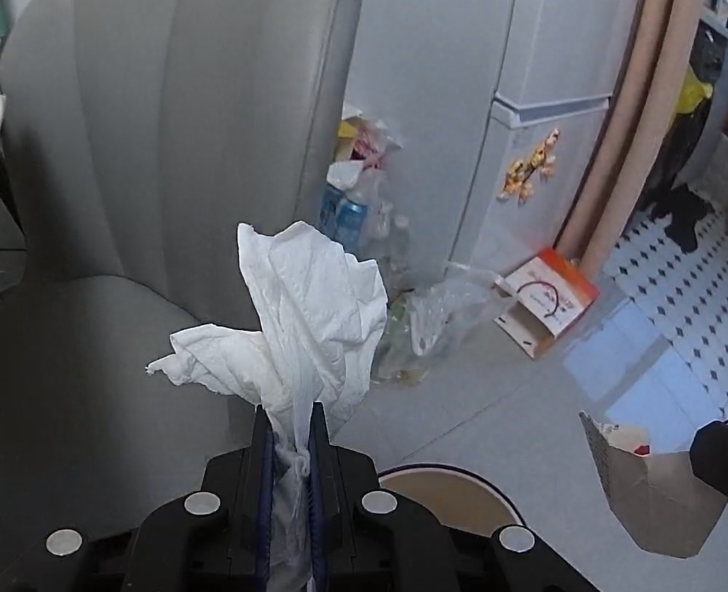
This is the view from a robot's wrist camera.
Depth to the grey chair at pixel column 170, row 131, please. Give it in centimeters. 39 cm.
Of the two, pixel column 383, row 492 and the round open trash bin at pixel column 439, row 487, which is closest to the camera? Pixel column 383, row 492.
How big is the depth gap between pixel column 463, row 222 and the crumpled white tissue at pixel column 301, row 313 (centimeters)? 80 cm.
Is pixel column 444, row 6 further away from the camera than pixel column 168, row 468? Yes.
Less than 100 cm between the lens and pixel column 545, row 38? Yes.
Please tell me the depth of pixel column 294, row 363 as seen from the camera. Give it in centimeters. 11 cm.
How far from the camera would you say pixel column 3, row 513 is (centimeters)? 31 cm.
